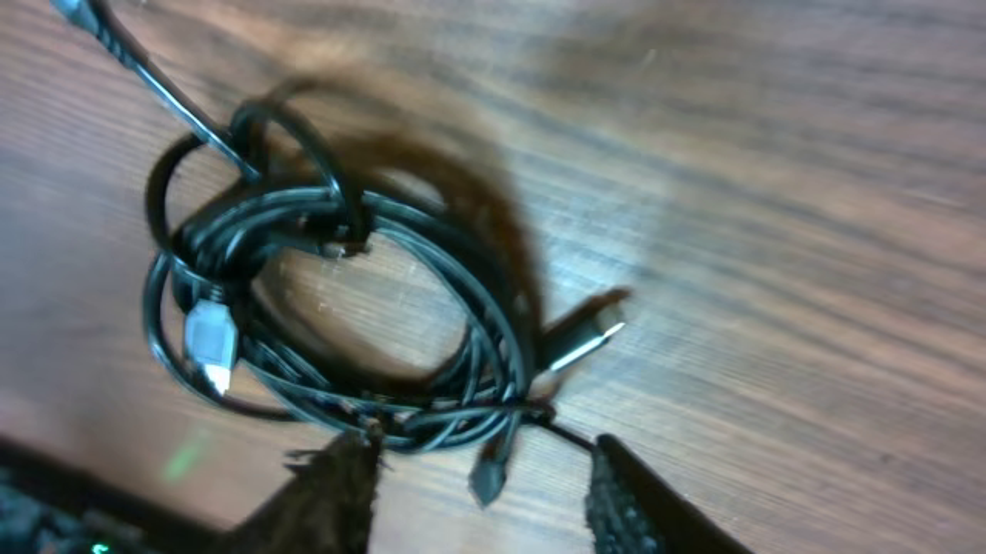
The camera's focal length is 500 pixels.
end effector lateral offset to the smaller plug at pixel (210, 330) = Left: 8.9 cm.
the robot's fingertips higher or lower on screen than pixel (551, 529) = Higher.
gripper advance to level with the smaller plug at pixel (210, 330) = 6.5 cm.
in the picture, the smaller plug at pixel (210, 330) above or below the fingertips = Above.
